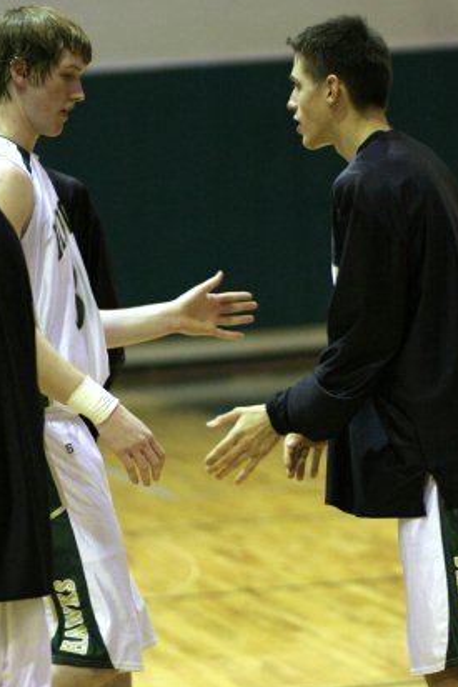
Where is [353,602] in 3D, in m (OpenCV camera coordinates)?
(0.49, 1.02, 12.65)

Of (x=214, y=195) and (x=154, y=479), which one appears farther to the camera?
(x=214, y=195)

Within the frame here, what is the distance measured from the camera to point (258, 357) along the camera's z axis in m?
28.9

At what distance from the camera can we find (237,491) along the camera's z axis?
18.0 meters

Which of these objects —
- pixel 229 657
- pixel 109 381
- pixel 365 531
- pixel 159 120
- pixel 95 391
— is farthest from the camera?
pixel 159 120

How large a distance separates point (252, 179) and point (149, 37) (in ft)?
5.37

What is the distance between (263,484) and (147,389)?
8618 mm

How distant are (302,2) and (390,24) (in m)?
0.86

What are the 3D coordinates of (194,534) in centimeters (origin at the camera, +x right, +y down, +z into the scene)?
(-17, 95, 1590)

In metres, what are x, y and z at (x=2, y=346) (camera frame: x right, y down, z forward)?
(-0.39, 0.00, 5.53)

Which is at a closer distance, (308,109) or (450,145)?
(308,109)

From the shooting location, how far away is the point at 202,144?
96.1 feet

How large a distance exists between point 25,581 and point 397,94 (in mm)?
24441

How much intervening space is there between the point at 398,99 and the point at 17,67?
2304 cm

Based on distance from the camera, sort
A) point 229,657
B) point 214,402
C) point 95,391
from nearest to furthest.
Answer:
point 95,391 < point 229,657 < point 214,402

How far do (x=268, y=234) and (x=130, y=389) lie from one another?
10.0 ft

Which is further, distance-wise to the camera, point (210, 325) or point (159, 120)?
point (159, 120)

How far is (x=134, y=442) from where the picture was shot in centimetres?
651

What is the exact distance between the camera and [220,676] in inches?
428

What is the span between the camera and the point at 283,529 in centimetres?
1580

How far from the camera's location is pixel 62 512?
699 cm

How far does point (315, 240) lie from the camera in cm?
2936

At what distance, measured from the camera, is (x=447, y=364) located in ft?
22.1
